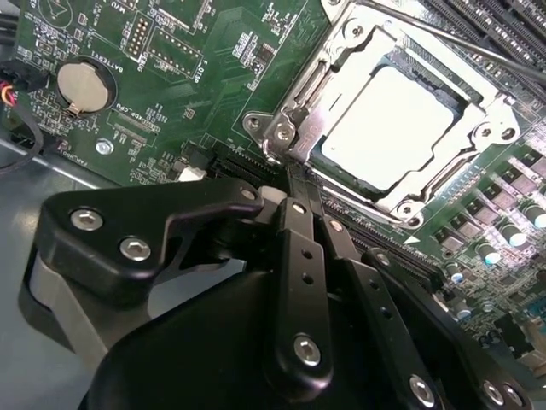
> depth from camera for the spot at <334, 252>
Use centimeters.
10.7 centimeters
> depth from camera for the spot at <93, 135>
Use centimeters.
15.1 centimeters
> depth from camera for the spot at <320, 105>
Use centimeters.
13.4 centimeters
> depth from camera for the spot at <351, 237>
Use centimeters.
17.4 centimeters
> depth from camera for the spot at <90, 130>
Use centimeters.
15.0 centimeters
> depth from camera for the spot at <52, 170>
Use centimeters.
15.2 centimeters
